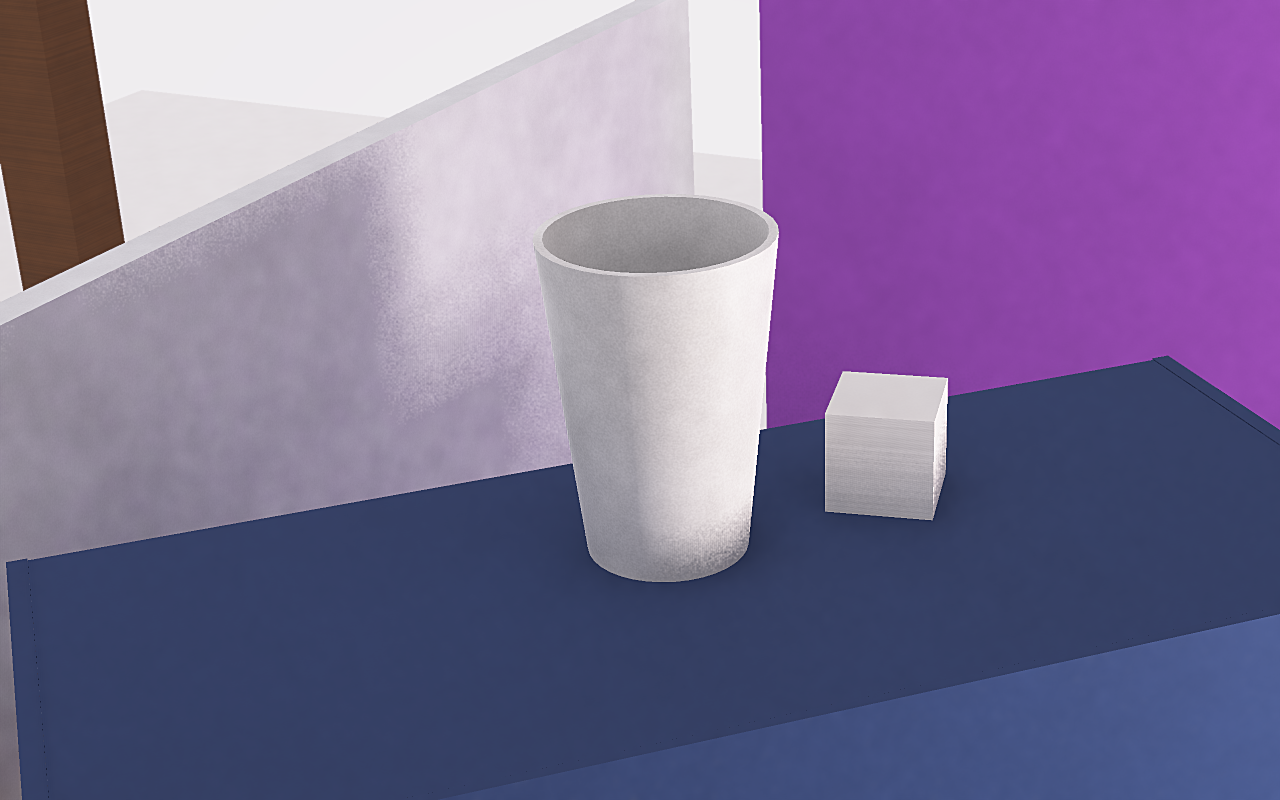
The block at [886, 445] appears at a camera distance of 68.4 cm.
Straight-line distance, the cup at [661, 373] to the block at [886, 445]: 10.4 cm.
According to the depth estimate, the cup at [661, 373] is 62.0 cm from the camera.
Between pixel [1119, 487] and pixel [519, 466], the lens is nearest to pixel [1119, 487].
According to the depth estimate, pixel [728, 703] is 59.2 cm from the camera.
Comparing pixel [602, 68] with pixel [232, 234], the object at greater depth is pixel [602, 68].
